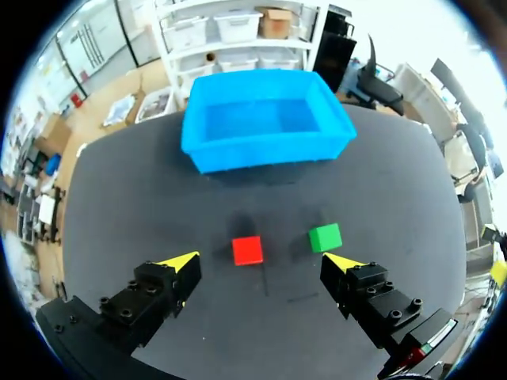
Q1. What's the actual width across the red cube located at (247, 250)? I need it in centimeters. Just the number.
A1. 3.3

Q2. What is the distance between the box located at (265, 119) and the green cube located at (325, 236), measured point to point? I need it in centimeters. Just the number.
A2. 21.9

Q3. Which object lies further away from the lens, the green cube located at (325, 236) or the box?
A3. box

